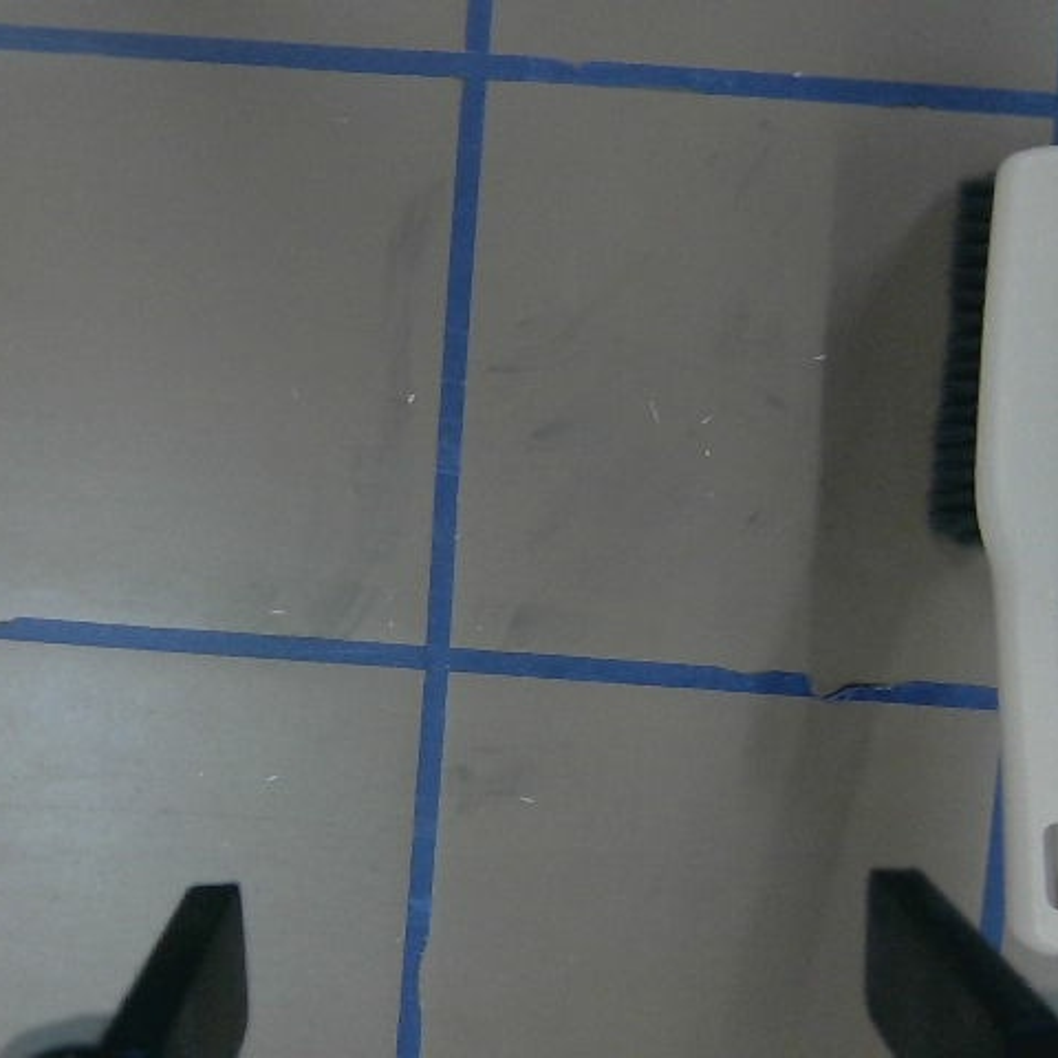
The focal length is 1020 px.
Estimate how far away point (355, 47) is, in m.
0.405
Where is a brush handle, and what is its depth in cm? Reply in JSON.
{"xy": [1052, 188], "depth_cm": 35.5}
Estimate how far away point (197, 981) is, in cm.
12.2
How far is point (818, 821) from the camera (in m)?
0.422
